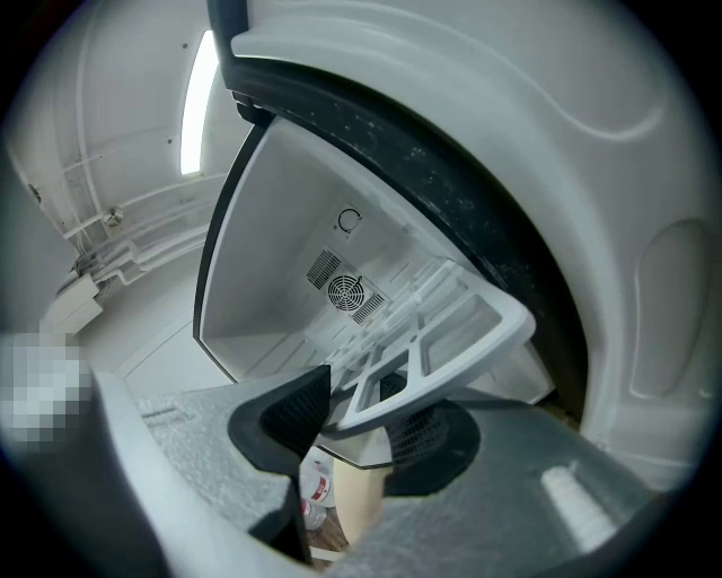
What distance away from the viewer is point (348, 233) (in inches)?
13.19

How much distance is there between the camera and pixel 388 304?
362 mm

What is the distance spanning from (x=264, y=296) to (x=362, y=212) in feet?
0.921

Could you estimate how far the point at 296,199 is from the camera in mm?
220

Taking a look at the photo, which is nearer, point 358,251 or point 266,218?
point 266,218

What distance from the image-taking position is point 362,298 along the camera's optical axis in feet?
1.192

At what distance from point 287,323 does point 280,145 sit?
0.391 meters

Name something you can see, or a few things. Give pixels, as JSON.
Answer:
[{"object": "shelf", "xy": [451, 327]}]

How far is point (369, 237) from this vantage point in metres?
0.328

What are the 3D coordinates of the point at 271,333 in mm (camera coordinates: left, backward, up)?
(208, -369, -115)

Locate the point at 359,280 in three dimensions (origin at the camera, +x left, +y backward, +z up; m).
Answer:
(0.000, -0.356, 0.009)

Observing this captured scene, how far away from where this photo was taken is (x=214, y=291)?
20.5 centimetres

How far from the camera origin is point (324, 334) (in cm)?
42.4

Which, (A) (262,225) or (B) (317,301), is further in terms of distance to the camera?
(B) (317,301)

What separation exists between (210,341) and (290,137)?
35.8cm

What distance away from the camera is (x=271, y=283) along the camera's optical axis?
1.155 ft

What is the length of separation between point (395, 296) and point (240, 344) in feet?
1.111

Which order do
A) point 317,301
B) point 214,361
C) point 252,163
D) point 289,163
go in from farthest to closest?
point 317,301
point 214,361
point 289,163
point 252,163
